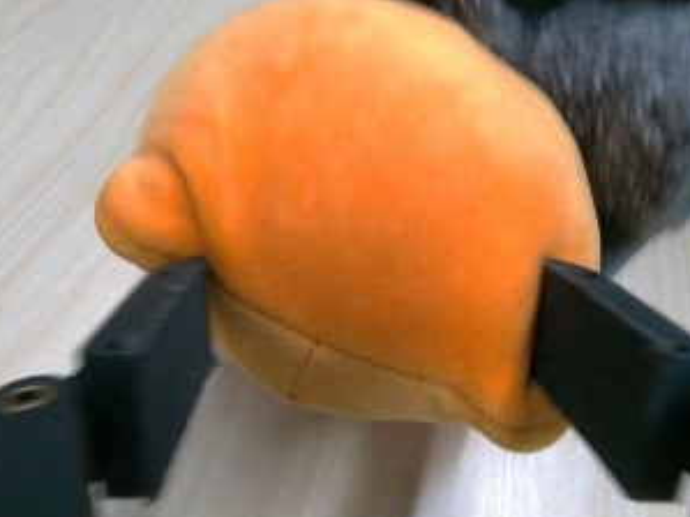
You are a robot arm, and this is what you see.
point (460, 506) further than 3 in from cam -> Yes
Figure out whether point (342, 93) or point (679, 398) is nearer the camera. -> point (679, 398)
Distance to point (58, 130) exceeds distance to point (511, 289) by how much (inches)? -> 6.5
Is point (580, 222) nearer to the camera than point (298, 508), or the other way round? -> point (580, 222)
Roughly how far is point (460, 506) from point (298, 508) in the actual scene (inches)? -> 2.0
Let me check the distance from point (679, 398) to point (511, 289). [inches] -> 1.2
